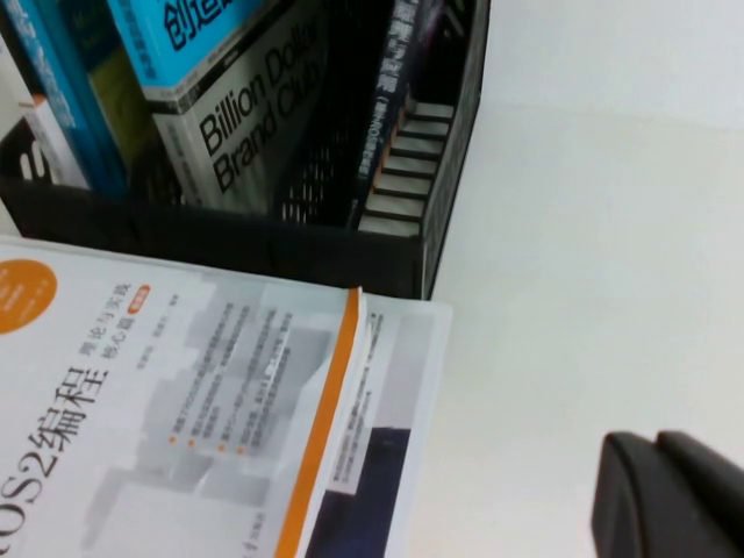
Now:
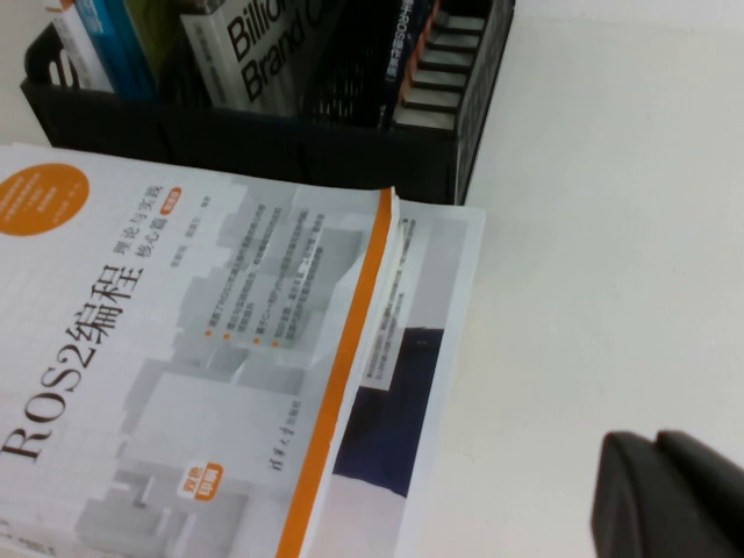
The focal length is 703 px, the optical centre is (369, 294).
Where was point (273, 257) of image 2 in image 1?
[240, 358]
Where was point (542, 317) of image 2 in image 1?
[509, 409]
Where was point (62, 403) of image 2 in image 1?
[21, 516]
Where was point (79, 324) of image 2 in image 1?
[42, 431]
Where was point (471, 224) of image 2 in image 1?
[438, 320]
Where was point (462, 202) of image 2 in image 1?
[428, 296]
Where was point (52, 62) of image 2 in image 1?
[24, 154]
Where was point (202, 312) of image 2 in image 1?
[167, 416]
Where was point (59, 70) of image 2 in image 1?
[31, 161]
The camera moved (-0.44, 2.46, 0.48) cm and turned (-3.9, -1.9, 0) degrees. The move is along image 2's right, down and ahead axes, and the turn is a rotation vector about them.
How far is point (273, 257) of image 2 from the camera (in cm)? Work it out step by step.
Same point in image 1: (240, 358)
Lens distortion: small
Corrected for the turn = (240, 358) rotated by (3.9, 1.9, 0) degrees = (264, 310)
Parallax in y = 310 - 257 = 53 px
Pixels from centre = 310 - 294 = 16 px
Depth = (focal length × move down - pixels from centre × move ahead) / parallax = (703 × 2.46 - 16 × 0.48) / 53 = (1729.38 - 7.68) / 53 = 1721.7 / 53 = 32.5 cm
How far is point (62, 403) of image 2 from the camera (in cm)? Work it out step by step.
Same point in image 1: (21, 516)
Lens distortion: small
Corrected for the turn = (21, 516) rotated by (3.9, 1.9, 0) degrees = (56, 461)
Parallax in y = 461 - 403 = 58 px
Pixels from centre = 461 - 294 = 167 px
Depth = (focal length × move down - pixels from centre × move ahead) / parallax = (703 × 2.46 - 167 × 0.48) / 58 = (1729.38 - 80.16) / 58 = 1649.22 / 58 = 28.4 cm
